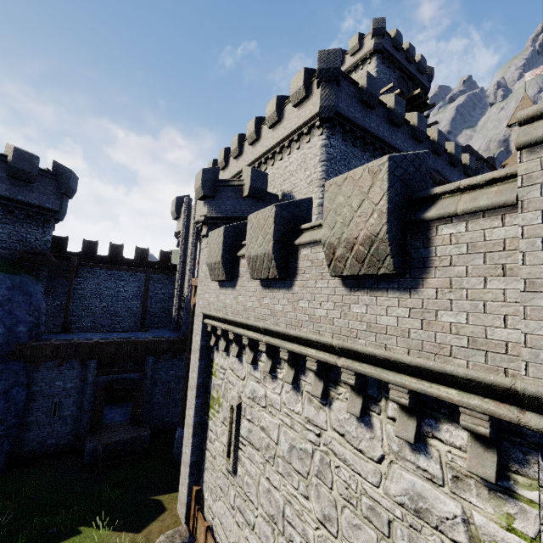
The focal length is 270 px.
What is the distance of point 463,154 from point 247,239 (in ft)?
91.7

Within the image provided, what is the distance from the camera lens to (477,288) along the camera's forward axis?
134 inches

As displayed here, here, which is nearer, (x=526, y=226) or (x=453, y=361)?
(x=526, y=226)

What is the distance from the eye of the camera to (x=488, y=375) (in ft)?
10.5

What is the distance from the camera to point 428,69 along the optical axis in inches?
1336

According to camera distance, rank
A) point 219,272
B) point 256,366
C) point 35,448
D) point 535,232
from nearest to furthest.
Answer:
point 535,232, point 256,366, point 219,272, point 35,448

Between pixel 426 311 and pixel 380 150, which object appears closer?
pixel 426 311

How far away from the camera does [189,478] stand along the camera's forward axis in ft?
35.0

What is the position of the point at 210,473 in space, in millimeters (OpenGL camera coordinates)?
(-2273, -7549, -10172)

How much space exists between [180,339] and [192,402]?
7934mm

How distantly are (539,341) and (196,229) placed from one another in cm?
1967

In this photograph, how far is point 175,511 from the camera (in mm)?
11234

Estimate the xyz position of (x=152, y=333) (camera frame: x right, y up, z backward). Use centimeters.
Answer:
(-892, -460, -2031)

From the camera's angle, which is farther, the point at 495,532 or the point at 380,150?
the point at 380,150

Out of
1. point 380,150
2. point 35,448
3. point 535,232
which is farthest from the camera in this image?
point 380,150

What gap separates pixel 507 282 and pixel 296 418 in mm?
5345

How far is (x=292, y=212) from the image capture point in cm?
685

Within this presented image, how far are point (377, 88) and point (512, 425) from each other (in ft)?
65.5

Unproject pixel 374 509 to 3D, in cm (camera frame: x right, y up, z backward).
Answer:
(180, -416, -474)

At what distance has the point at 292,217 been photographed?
6.84 meters

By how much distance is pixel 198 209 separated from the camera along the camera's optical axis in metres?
20.0

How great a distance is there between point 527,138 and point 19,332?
2026cm

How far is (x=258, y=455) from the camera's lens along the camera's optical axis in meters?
7.78
